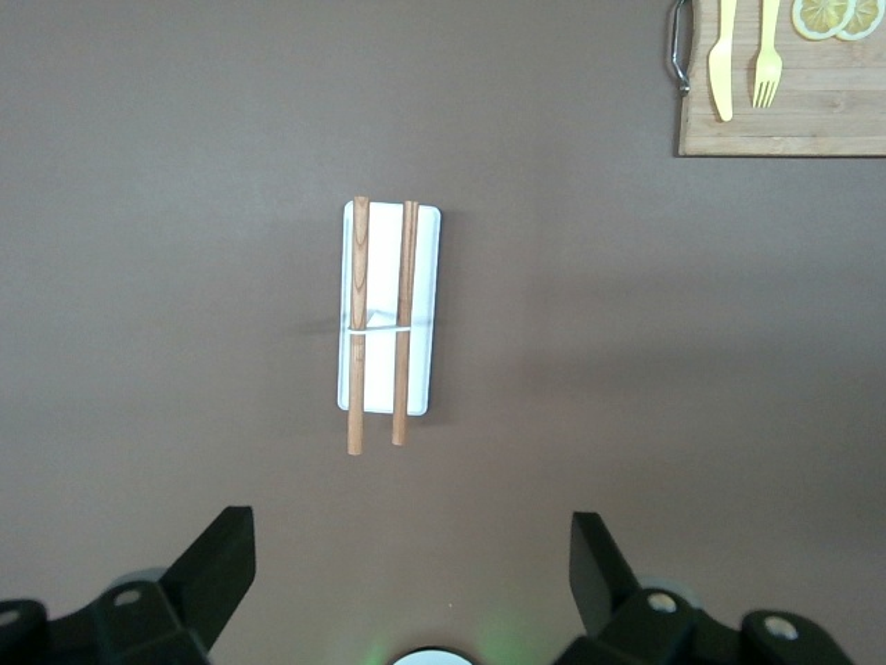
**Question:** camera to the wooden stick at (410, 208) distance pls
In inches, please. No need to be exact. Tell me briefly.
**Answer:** 19 inches.

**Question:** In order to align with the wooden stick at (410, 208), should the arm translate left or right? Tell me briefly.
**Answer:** I'm going with left.

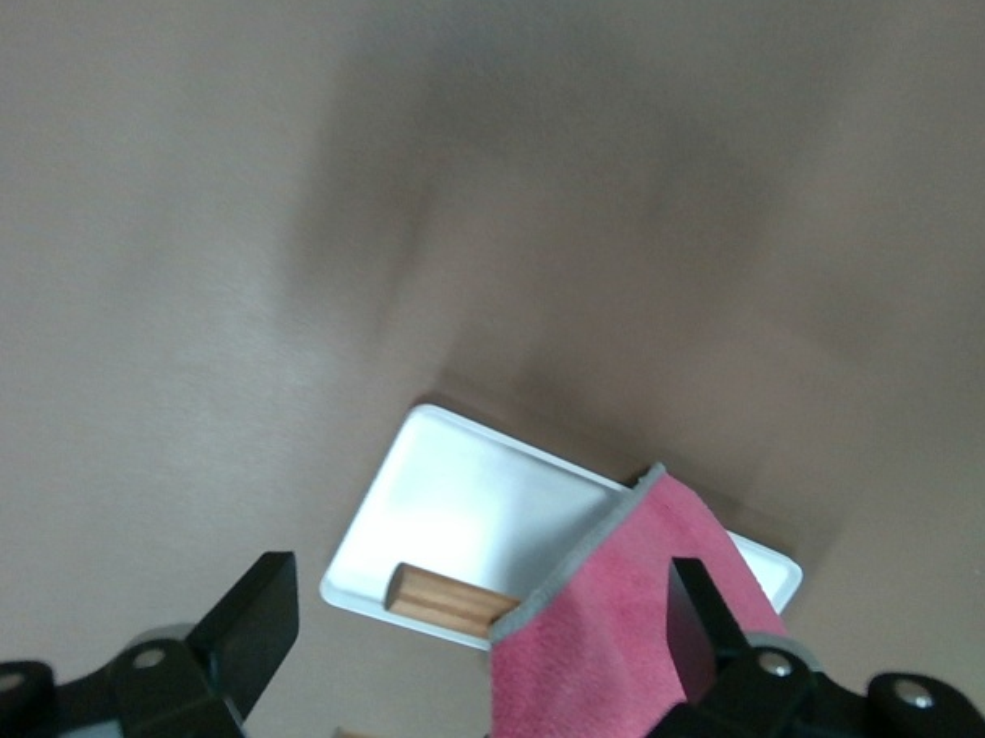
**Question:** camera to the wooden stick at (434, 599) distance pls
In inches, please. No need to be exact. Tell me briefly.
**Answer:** 11 inches.

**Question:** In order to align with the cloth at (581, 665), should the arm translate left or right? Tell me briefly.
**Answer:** I'm going with right.

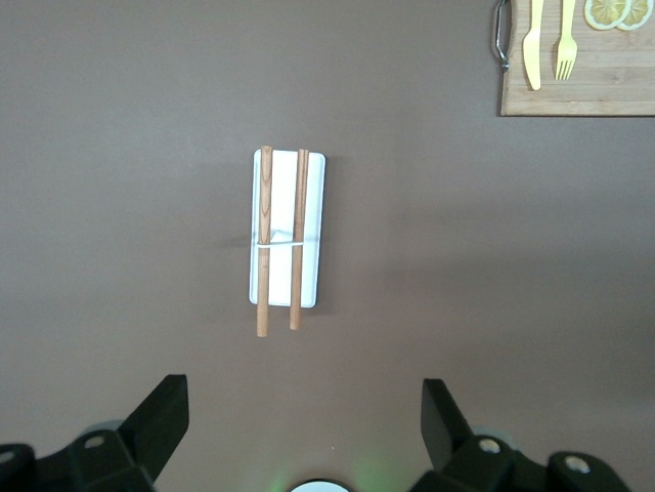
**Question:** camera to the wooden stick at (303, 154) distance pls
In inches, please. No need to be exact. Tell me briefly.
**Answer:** 19 inches.

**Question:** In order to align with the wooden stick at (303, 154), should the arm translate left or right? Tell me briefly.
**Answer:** I'm going with left.

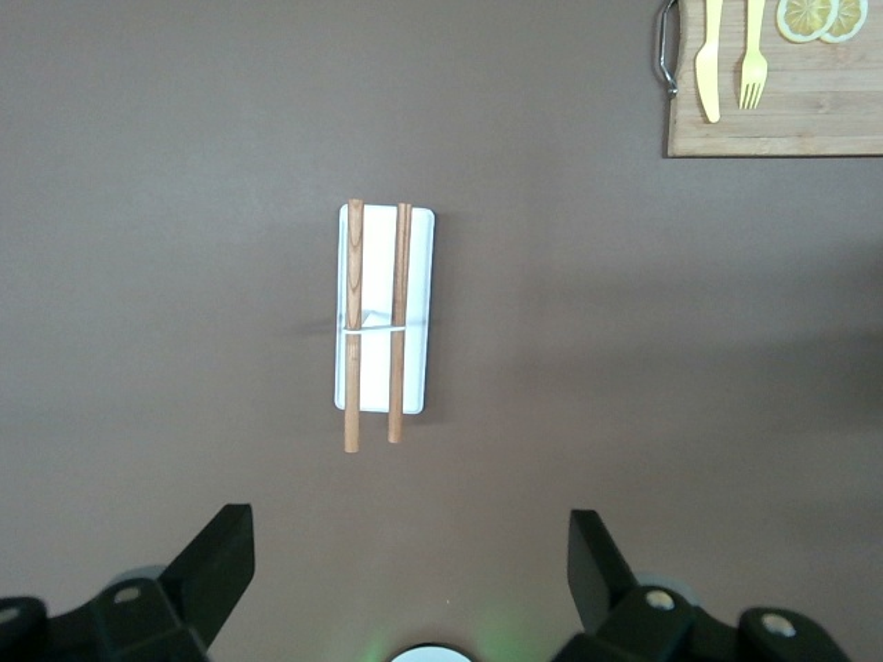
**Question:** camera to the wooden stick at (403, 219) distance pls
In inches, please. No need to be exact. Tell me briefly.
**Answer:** 20 inches.

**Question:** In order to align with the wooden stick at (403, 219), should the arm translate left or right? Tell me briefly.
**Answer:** I'm going with left.

